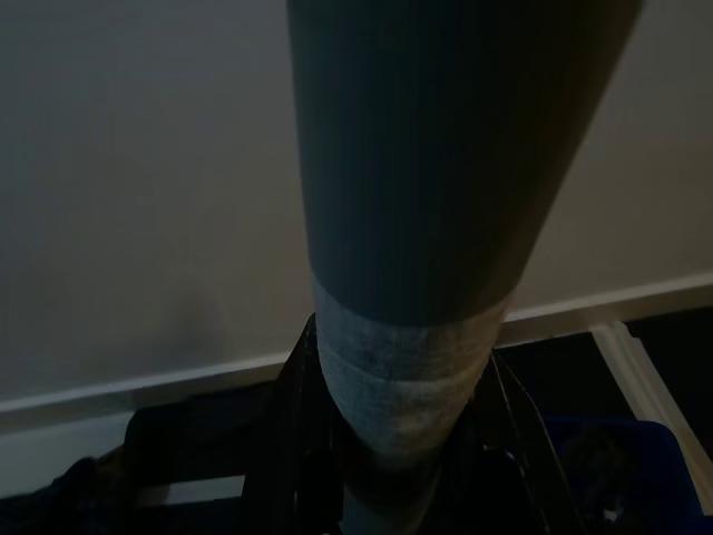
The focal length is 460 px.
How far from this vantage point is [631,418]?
723 mm

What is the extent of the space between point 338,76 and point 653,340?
0.93 m

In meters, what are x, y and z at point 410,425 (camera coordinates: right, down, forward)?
(0.007, 0.022, 0.063)

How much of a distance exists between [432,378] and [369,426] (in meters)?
0.01

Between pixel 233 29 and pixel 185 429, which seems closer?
pixel 233 29

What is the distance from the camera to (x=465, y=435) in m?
0.07

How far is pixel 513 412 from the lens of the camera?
69 millimetres

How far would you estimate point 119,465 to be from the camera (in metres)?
0.74

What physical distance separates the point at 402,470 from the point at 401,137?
0.05 m

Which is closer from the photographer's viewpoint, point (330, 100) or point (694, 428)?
point (330, 100)

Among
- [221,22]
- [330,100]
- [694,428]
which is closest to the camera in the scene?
[330,100]

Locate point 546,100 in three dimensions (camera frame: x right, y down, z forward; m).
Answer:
(0.017, -0.015, 0.042)

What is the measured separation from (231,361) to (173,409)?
155 mm

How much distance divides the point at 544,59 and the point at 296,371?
2.17 inches

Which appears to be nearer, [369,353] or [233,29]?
[369,353]

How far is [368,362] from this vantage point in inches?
2.26

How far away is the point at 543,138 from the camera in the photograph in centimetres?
4.4

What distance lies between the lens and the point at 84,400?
76.1 cm

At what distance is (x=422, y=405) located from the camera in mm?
60

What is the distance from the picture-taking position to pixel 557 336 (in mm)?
809

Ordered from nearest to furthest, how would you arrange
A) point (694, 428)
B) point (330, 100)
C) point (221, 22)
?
point (330, 100) < point (221, 22) < point (694, 428)

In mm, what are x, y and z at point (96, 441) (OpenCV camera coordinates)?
(-456, 305, 784)
